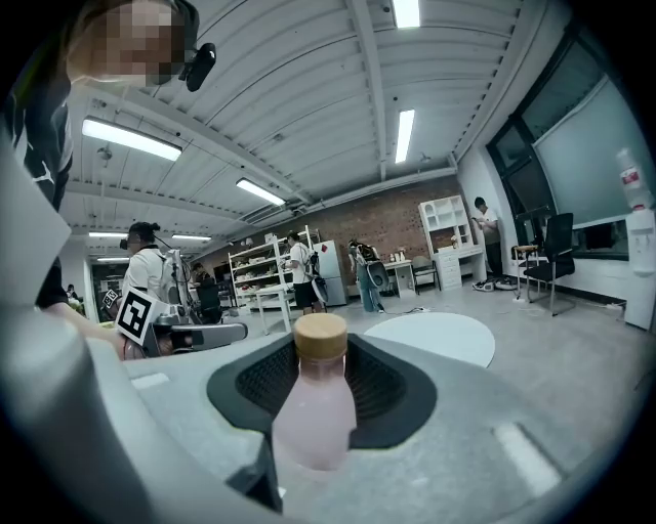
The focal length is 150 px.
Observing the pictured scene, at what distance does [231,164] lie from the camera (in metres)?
2.04

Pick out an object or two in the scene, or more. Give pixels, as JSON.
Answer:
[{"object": "tan cap", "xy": [321, 336]}, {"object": "pink bottle", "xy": [313, 409]}]

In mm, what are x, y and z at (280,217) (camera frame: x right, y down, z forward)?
(-1305, -1218, 4288)

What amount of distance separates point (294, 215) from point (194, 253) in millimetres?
4638

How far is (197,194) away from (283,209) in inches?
79.24

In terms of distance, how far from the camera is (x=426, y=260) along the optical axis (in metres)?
3.12

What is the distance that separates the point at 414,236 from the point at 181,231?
6.64 m

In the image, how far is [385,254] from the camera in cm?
359.8

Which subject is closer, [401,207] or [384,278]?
[384,278]

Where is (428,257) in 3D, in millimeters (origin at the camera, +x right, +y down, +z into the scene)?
(2417, -57, 3262)

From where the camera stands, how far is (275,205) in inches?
144.30

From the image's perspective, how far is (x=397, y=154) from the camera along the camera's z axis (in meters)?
2.13

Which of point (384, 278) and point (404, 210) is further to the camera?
point (404, 210)

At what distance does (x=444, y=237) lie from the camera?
3.07m

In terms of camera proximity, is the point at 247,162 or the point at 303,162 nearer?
the point at 247,162

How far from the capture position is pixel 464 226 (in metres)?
2.79

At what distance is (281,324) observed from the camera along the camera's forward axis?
286.9cm

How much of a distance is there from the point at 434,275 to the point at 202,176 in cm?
500.2
